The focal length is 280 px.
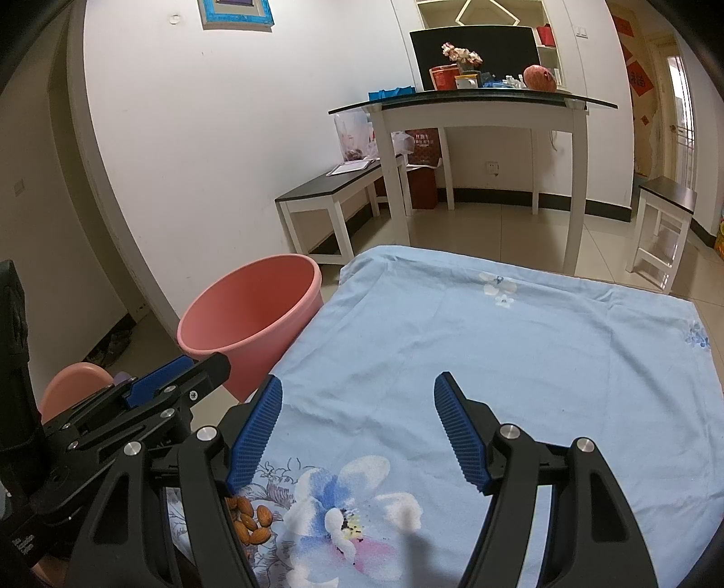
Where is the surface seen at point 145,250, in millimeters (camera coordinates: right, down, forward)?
(-675, -175, 673)

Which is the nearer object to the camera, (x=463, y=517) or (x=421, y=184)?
(x=463, y=517)

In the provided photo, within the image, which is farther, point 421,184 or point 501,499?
point 421,184

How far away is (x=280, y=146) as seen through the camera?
110.2 centimetres

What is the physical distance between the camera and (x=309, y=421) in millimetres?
228

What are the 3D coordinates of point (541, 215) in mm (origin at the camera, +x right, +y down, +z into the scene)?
(1189, -594, 1480)

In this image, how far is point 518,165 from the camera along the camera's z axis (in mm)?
1479

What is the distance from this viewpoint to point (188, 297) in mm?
845

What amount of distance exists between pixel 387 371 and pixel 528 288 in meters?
0.19

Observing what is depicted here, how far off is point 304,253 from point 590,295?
1220mm

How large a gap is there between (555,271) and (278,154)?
1.39m

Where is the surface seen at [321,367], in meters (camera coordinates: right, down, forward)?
(-0.039, 0.062, 0.274)

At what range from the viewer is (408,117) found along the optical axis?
2.182 feet

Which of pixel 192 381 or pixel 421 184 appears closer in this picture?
pixel 192 381

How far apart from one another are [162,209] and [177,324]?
1.356ft

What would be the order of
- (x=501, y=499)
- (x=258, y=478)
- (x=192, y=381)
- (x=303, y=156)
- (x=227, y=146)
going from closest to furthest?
(x=501, y=499) → (x=192, y=381) → (x=258, y=478) → (x=227, y=146) → (x=303, y=156)

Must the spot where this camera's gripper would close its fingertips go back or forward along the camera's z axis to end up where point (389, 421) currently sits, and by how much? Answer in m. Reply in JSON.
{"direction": "forward", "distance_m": 0.086}

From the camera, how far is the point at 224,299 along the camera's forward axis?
0.43 meters

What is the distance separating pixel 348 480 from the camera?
0.593 ft

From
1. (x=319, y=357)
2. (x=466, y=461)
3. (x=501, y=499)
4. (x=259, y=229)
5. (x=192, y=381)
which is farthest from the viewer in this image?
(x=259, y=229)

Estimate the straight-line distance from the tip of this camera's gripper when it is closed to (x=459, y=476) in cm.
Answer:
11.5

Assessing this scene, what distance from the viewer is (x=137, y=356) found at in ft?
4.06

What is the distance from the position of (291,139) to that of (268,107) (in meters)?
0.21

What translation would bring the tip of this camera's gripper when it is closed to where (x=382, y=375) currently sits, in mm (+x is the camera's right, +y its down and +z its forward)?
(19, 28, 126)

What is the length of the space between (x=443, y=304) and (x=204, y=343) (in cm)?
34.5

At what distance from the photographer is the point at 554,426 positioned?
168 millimetres

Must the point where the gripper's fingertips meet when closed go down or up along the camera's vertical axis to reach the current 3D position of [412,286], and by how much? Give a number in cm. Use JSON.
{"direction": "up", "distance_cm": 6.2}
